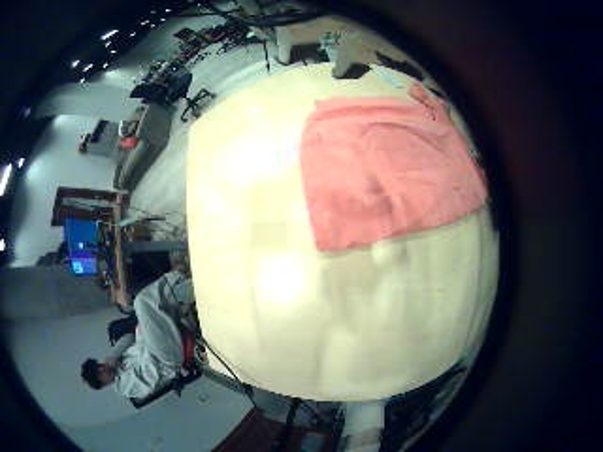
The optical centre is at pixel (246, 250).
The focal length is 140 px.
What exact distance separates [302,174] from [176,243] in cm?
111.6

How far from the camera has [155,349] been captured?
0.647m

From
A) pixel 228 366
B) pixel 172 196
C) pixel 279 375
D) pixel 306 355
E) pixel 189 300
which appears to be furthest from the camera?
pixel 172 196

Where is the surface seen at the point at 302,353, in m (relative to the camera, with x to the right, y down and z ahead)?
(0.098, 0.180, 0.203)

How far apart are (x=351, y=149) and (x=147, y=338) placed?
1101 mm

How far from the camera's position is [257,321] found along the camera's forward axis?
0.817 feet

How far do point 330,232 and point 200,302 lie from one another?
0.319 metres

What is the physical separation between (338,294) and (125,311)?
1746mm

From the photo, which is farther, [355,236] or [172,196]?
[172,196]

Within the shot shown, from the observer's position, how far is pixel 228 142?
0.884ft

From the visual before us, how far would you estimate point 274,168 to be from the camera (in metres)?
0.220

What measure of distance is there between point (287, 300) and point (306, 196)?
0.528 feet

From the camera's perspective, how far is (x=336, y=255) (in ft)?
0.582

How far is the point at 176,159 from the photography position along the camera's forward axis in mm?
1712

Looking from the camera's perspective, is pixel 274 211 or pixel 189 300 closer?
pixel 274 211

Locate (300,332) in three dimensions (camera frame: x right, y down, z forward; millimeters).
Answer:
(90, 136, 206)

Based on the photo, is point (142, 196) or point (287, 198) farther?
point (142, 196)

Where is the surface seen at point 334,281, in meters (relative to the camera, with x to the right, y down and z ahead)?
(0.126, 0.044, 0.179)

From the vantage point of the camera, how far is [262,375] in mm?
246

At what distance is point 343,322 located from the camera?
0.170m

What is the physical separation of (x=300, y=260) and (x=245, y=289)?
0.114 metres

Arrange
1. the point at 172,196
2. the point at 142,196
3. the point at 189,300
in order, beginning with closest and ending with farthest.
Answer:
the point at 189,300, the point at 172,196, the point at 142,196

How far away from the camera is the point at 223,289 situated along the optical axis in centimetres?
28.9
